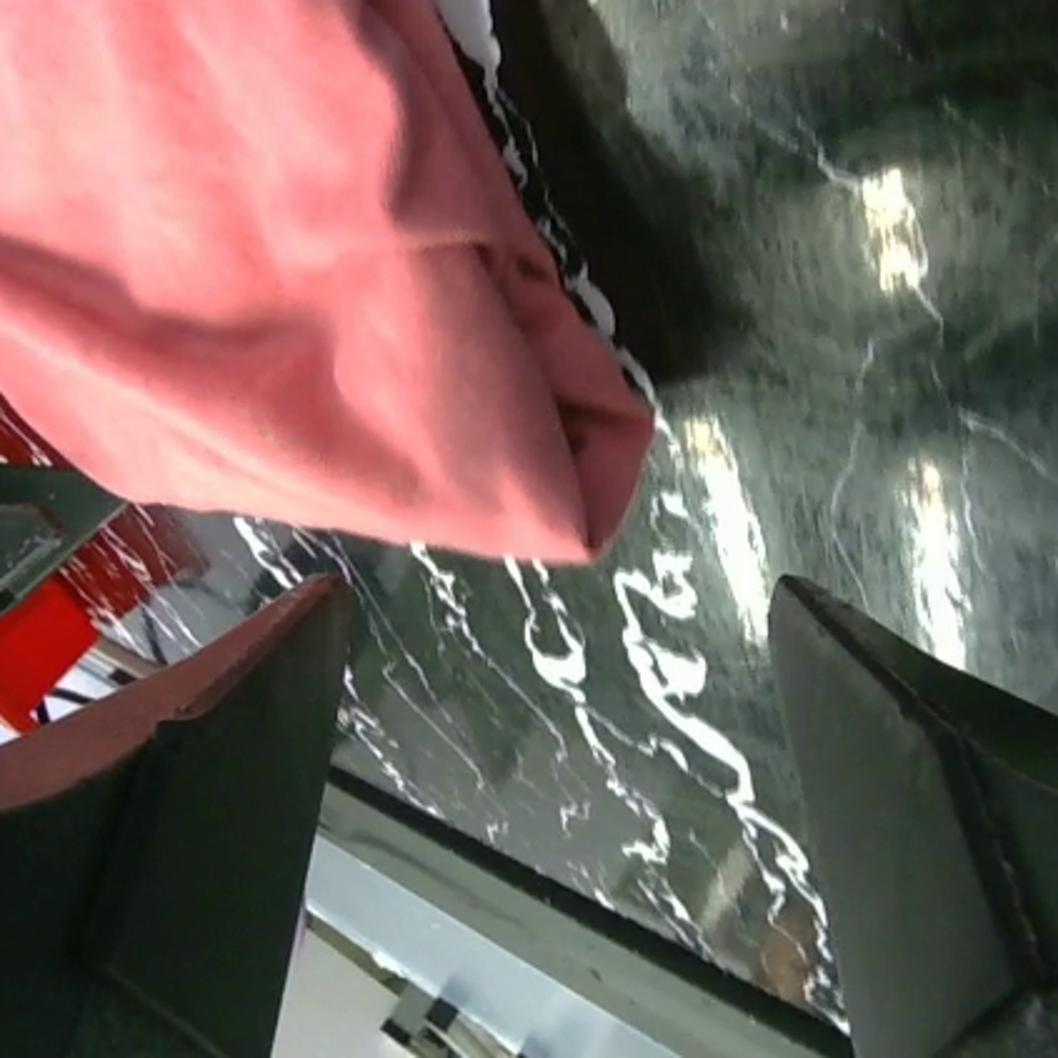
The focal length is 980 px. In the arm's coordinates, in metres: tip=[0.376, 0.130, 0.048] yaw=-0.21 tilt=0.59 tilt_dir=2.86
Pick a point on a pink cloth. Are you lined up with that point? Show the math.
Pink cloth: pixel (143, 106)
Going straight down, the gripper lands at: (604, 536)
Offset right in the picture ≈ -0.093 m
Offset up in the picture ≈ 0.045 m
Picture right, in the arm's axes = (cos(yaw), sin(yaw)) = (cos(-0.21), sin(-0.21)) = (0.978, -0.208)
Picture up, in the arm's axes = (-sin(yaw), cos(yaw)) = (0.208, 0.978)
Move = offset right × picture right + offset up × picture up = -0.093 × (0.978, -0.208) + 0.045 × (0.208, 0.978) = (-0.082, 0.063) m
Goal = tip + move = (0.376, 0.130) + (-0.082, 0.063) = (0.294, 0.193) m
Length of the move = √((-0.082)² + 0.063²) = 0.103 m
Lined up (within 0.02 m)? 0.103 ≥ 0.02, so no
